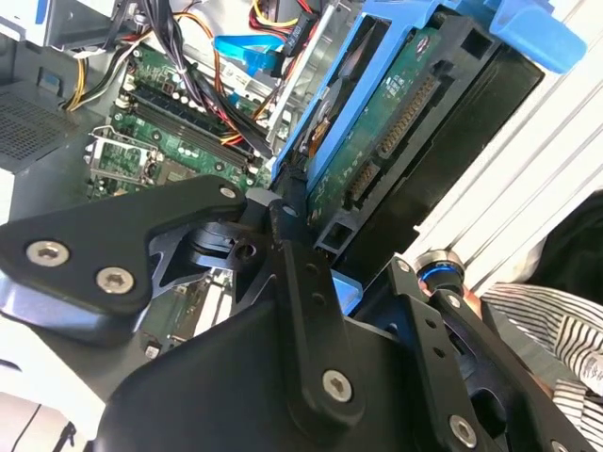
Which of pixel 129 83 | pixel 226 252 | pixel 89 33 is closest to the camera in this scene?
pixel 226 252

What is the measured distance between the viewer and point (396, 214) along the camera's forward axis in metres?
0.114

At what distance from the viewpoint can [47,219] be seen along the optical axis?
70 mm

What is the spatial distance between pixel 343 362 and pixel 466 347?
5.6 cm

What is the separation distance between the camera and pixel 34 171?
0.313m

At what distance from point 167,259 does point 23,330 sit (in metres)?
0.037

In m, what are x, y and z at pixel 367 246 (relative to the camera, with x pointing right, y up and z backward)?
(0.022, -0.007, -0.120)

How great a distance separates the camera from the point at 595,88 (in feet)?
1.292

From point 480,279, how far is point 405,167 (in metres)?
0.491

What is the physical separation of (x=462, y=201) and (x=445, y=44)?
411 millimetres

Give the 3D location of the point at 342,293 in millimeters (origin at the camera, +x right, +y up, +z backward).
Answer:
(14, -22, -121)

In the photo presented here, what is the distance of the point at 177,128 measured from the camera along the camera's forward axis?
39.3 centimetres

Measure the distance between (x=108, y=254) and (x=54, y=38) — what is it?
9.73 inches

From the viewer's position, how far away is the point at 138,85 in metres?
0.379

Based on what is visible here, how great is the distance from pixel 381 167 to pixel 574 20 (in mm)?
397

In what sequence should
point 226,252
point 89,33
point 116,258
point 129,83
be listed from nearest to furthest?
point 116,258
point 226,252
point 89,33
point 129,83

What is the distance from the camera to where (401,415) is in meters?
0.071

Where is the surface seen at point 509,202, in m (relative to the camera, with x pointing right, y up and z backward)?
(0.264, 0.027, -0.467)

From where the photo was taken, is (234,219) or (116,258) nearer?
(116,258)

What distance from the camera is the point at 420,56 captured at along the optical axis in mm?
101

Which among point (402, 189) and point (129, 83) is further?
point (129, 83)

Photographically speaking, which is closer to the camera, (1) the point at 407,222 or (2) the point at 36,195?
(1) the point at 407,222

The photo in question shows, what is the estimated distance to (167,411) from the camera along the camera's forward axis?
0.053m
